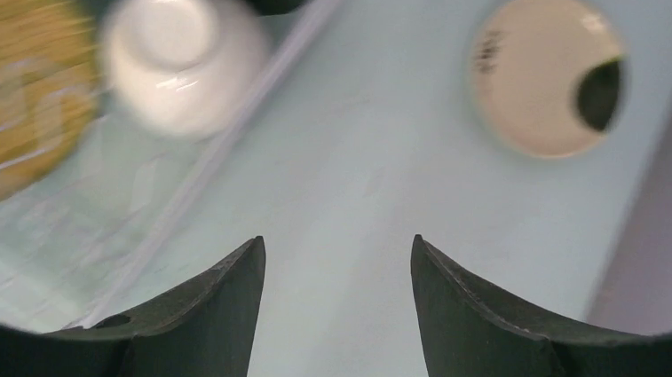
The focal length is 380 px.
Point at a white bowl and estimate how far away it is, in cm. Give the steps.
Location: (185, 51)
Edge pixels: (103, 63), (264, 63)
Size in the image = 264 - 103 = 161 px
Actual size ~ 11.0 cm
Distance = focal length * actual size / size in the image = 380 * 11.0 / 161 = 26.0 cm
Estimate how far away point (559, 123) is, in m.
0.360
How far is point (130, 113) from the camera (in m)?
0.318
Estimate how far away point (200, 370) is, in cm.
7.9
